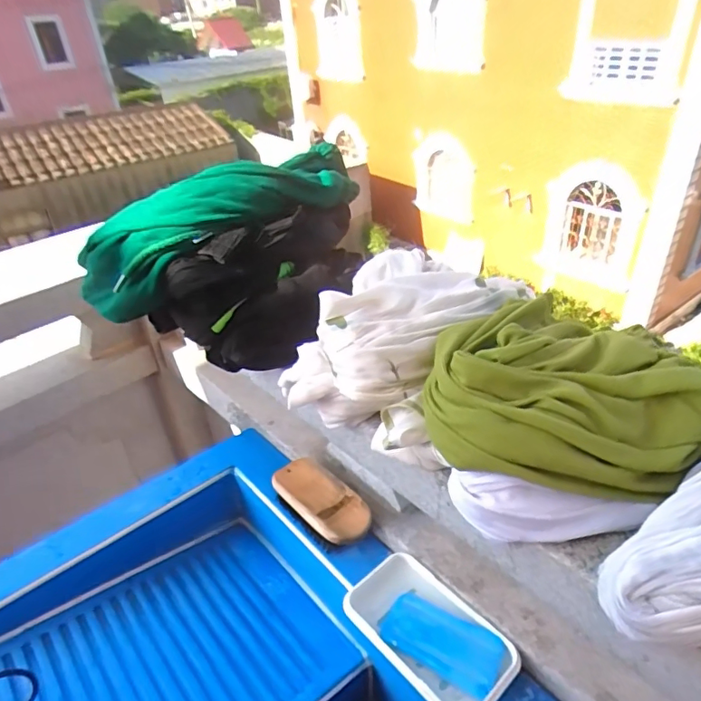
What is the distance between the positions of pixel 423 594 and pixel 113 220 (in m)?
0.46

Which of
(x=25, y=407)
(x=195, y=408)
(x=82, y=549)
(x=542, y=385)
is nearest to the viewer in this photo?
(x=542, y=385)

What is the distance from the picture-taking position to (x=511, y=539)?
0.35 m

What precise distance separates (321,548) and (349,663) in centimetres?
12.3

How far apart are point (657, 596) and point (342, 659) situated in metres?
0.38

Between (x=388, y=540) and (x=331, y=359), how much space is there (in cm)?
25.1

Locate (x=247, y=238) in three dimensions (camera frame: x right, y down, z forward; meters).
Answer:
(-0.099, -0.107, 0.492)

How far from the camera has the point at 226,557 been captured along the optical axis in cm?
65.1

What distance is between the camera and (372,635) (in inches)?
18.38

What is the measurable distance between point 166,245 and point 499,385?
0.31 metres

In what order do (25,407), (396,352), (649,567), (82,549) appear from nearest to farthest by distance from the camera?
1. (649,567)
2. (396,352)
3. (82,549)
4. (25,407)

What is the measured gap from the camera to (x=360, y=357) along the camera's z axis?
15.51 inches

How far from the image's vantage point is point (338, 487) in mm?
582

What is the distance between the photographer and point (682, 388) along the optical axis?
351 millimetres

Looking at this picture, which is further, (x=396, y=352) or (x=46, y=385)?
(x=46, y=385)

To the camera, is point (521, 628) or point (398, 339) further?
point (521, 628)

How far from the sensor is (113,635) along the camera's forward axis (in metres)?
0.55

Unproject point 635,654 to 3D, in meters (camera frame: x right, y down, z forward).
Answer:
(0.178, 0.190, 0.320)

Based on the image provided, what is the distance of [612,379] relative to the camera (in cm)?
35.3

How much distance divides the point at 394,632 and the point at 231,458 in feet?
1.00

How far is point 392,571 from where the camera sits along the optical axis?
0.52m

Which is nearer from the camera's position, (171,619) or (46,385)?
(171,619)

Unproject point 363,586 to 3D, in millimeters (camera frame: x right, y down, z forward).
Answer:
(13, 233, 506)
